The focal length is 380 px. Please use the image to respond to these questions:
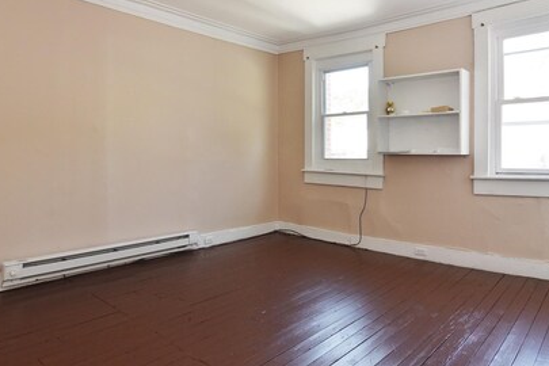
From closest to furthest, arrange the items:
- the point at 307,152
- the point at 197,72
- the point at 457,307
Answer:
the point at 457,307 → the point at 197,72 → the point at 307,152

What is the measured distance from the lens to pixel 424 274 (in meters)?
3.77

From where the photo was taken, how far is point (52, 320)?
2507 mm

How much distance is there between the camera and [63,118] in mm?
3238

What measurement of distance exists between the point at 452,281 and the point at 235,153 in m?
2.72

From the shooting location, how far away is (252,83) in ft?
16.6

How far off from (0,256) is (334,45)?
13.9 feet

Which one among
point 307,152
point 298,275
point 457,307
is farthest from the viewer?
point 307,152

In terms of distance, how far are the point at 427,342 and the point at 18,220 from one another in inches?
123

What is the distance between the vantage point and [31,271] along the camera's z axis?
9.91 feet

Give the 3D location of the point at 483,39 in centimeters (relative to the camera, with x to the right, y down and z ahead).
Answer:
(201, -140, 383)

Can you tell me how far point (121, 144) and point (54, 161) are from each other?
65cm

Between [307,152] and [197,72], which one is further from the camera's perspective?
[307,152]

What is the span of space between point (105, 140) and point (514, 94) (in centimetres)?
391

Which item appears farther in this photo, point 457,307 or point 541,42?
point 541,42

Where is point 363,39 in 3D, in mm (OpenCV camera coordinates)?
(1062, -1737, 4633)

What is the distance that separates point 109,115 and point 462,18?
3649 millimetres

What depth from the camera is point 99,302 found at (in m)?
2.84

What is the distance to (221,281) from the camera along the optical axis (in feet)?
11.2

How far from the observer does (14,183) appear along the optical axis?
117 inches

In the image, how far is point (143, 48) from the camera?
379 centimetres

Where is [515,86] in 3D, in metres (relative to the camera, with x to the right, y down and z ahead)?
(2.25, -0.93, 3.76)

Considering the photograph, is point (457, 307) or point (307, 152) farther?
point (307, 152)
